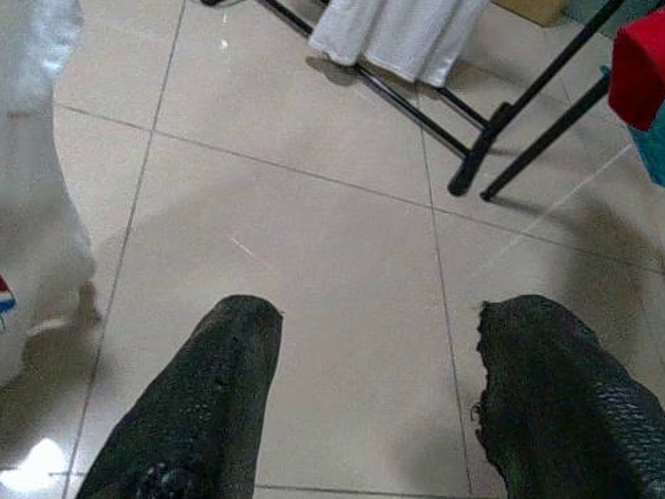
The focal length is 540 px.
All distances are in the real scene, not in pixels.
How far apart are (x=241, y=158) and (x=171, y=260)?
0.26 meters

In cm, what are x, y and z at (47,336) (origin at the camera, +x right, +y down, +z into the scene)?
(-37.6, 11.6, 70.3)

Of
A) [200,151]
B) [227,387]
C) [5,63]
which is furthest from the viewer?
[200,151]

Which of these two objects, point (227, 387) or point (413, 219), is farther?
point (413, 219)

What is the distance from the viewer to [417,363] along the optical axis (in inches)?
35.76

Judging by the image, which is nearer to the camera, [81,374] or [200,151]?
[81,374]

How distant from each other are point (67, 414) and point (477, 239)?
2.688 feet

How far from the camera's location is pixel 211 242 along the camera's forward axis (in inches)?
34.33

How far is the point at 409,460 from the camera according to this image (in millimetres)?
824

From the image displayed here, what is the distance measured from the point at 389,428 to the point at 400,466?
0.06 meters

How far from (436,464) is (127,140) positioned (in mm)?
740

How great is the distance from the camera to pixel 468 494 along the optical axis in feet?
2.73

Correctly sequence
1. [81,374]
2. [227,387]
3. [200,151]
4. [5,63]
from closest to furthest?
[227,387] → [5,63] → [81,374] → [200,151]

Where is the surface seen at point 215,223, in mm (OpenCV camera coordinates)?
(-194, -42, 893)

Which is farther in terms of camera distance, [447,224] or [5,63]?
[447,224]

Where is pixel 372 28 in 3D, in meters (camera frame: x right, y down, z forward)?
(0.089, -0.480, 1.175)

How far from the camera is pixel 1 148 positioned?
0.39 meters

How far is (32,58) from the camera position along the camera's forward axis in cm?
35.6

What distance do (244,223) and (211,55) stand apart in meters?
0.41

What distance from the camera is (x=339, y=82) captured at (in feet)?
3.99

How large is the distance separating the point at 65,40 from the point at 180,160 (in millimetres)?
564

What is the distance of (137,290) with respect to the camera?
78.5 cm

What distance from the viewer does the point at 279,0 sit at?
129.0cm
